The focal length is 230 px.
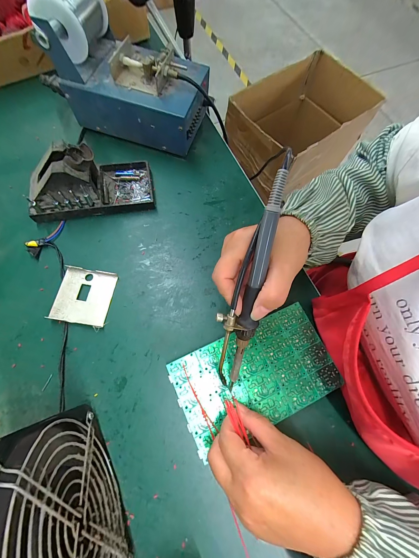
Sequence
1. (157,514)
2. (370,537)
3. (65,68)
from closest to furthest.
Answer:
(370,537), (157,514), (65,68)

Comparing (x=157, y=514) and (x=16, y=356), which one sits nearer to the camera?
(x=157, y=514)

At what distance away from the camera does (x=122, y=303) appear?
29.5 centimetres

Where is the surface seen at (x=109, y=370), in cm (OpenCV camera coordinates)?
(-11.4, 10.5, 26.9)

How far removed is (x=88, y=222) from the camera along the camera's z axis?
1.091ft

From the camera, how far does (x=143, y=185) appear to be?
1.129 ft

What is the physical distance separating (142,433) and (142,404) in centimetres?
2.8

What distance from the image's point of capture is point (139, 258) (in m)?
0.317

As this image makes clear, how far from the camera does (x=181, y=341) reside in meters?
0.284

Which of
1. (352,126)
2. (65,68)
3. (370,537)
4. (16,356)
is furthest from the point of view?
(352,126)

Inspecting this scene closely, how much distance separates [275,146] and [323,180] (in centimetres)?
47.2

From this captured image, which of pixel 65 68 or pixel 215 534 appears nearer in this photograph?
pixel 215 534

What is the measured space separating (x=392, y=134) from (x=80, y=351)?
457 mm

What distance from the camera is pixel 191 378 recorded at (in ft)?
0.847

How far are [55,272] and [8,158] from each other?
223 mm

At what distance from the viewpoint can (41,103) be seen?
1.326 ft

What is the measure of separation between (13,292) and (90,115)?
28.5cm

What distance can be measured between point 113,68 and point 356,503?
0.532 m

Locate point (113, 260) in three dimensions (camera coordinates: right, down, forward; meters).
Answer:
(-0.130, -0.025, 0.314)

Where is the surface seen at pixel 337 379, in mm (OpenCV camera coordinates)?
(145, 114, 266)

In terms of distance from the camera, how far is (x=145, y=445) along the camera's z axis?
0.248m

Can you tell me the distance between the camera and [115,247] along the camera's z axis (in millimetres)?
321

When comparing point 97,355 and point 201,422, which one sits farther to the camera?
point 97,355
